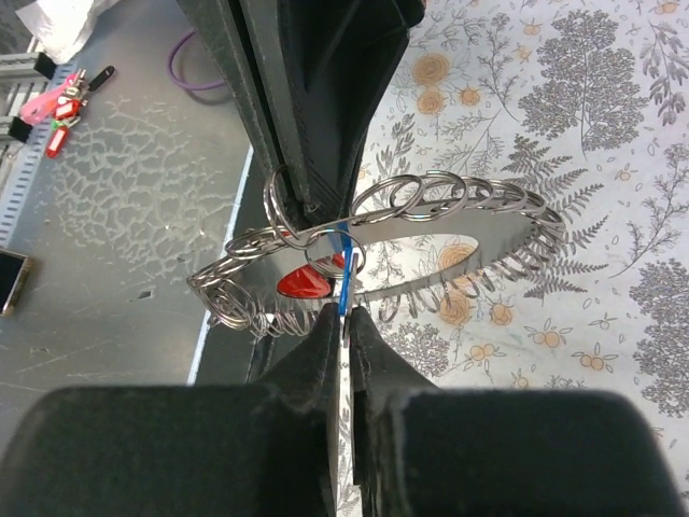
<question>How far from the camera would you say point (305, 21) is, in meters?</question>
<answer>I'd say 0.114 meters.</answer>
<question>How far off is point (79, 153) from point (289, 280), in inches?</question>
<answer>Approximately 22.5 inches.</answer>
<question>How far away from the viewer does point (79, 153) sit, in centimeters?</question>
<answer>Roughly 56.8 centimeters from the viewpoint.</answer>
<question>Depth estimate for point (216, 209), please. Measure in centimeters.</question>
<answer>Its depth is about 47.4 centimeters.</answer>
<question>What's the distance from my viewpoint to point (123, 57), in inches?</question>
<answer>Its depth is about 23.4 inches.</answer>
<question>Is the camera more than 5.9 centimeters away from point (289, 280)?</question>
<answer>Yes.</answer>
